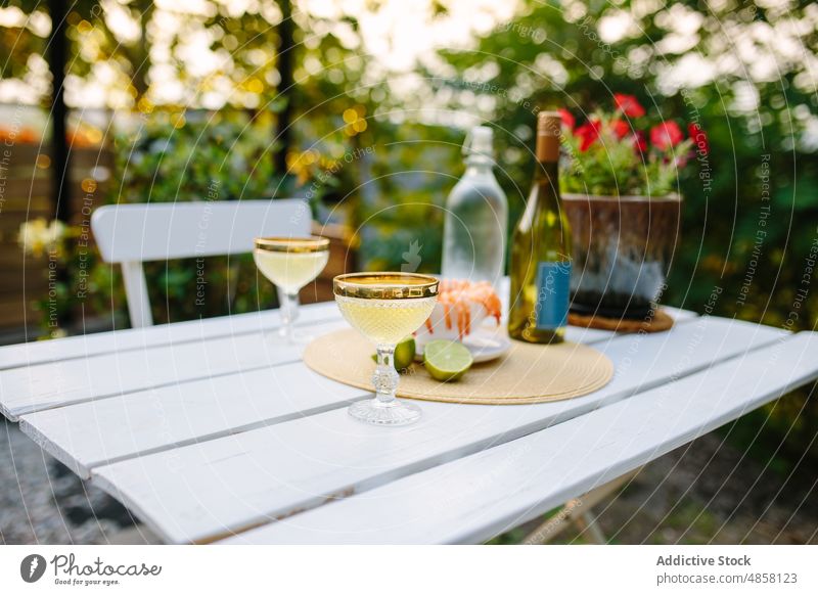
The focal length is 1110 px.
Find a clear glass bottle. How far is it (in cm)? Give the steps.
Position in the image: (475, 216)
Opposite edges: (471, 279), (482, 126)
Size in the image = sqrt((482 - 471)**2 + (279 - 126)**2) = 153 px
Physical size ~ 22.5 cm
Distance from the camera = focal length * physical size / size in the image = 1110 * 22.5 / 153 = 163.2 cm
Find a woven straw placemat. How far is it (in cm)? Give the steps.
Position in the image: (482, 380)
Opposite edges: (304, 359), (610, 377)
Size in the image = sqrt((610 - 304)**2 + (377 - 359)**2) = 307 px
Physical size ~ 36.5 cm
Distance from the camera = focal length * physical size / size in the image = 1110 * 36.5 / 307 = 132.0 cm
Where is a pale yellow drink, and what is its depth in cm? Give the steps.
Position in the image: (290, 272)
Opposite edges: (288, 342), (291, 237)
Size in the image = sqrt((291 - 288)**2 + (342 - 237)**2) = 105 px
Physical size ~ 13.5 cm
Distance from the camera = focal length * physical size / size in the image = 1110 * 13.5 / 105 = 142.7 cm
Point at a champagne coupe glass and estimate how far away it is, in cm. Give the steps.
Position in the image: (385, 329)
Opposite edges: (385, 273), (385, 424)
Size in the image = 424 - 273 = 151 px
Physical size ~ 15.7 cm
Distance from the camera = focal length * physical size / size in the image = 1110 * 15.7 / 151 = 115.4 cm
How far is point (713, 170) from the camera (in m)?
2.165
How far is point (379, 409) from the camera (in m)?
1.186
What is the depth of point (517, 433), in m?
1.158
